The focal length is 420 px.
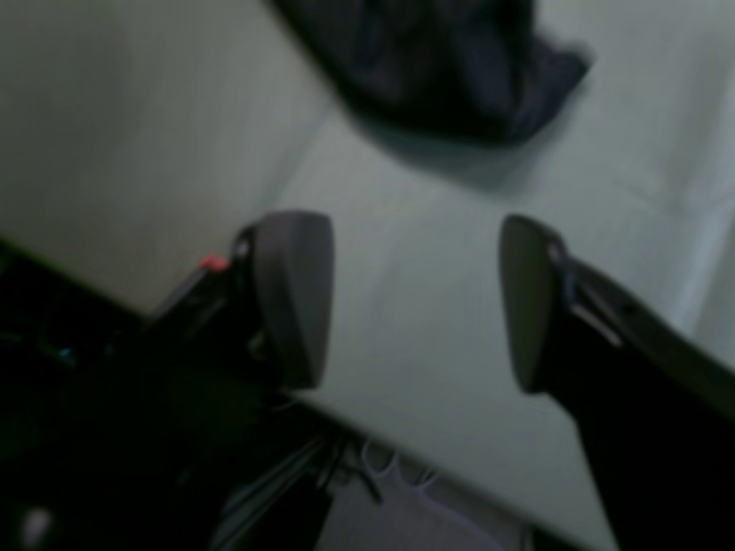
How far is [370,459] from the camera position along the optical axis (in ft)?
2.894

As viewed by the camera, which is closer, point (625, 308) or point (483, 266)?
point (625, 308)

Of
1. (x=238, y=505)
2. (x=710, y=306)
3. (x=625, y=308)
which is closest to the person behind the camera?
(x=625, y=308)

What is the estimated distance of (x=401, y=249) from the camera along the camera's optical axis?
23.4 cm

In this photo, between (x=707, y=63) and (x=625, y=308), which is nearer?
(x=625, y=308)

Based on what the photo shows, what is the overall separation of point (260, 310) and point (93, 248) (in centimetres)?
20.9

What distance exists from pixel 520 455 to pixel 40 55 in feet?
1.190

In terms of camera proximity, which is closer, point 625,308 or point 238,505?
point 625,308

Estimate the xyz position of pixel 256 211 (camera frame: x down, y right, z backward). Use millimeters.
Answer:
(-36, -61, -245)

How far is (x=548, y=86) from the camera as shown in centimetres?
21.8

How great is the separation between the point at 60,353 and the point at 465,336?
921 millimetres

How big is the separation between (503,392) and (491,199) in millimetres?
108

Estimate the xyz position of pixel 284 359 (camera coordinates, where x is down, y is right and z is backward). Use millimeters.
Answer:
(17, -17, -89)

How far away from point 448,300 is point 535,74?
13.0 cm

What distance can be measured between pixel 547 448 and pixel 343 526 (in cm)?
79.0

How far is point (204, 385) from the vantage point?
7.6 centimetres

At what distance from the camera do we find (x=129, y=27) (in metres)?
0.276

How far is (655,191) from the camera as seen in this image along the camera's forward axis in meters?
0.228

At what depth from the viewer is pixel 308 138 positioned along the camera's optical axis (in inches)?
9.89

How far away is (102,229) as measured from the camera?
0.819ft

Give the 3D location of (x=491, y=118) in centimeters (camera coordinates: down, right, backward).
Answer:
(-8.4, 6.6, -21.7)

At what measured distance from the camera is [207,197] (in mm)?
249

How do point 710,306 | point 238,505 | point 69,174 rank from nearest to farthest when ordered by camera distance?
point 710,306 → point 69,174 → point 238,505
